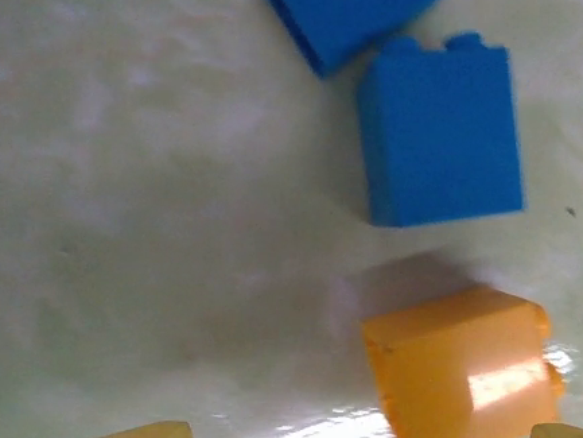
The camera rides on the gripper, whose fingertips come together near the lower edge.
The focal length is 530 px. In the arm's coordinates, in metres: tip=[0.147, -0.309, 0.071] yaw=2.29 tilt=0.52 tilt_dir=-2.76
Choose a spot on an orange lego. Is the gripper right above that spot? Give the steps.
Orange lego: pixel (462, 373)
Going straight down, the gripper lands at: (324, 352)
Offset right in the picture ≈ 0.029 m
Offset up in the picture ≈ 0.001 m
Picture right, in the arm's axes = (cos(yaw), sin(yaw)) = (cos(2.29), sin(2.29)) = (-0.659, 0.752)
Picture up, in the arm's axes = (-sin(yaw), cos(yaw)) = (-0.752, -0.659)
Move = offset right × picture right + offset up × picture up = 0.029 × (-0.659, 0.752) + 0.001 × (-0.752, -0.659) = (-0.020, 0.021) m
Target = tip + move = (0.147, -0.309) + (-0.020, 0.021) = (0.127, -0.288) m
Length of the move = √((-0.020)² + 0.021²) = 0.029 m
Lined up (within 0.02 m)? 0.029 ≥ 0.02, so no
